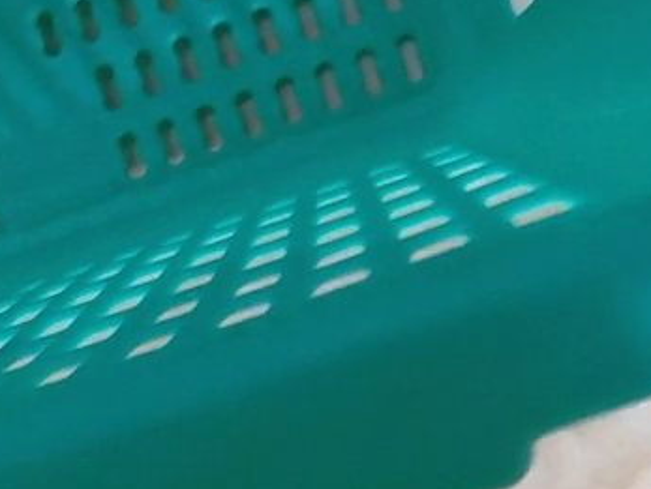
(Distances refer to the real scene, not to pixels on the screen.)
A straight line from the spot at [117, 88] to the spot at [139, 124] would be 0.9 centimeters long.
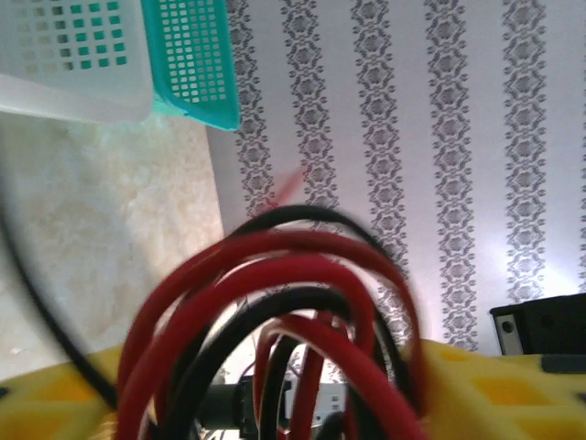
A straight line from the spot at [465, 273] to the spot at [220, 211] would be 54.9 centimeters long.
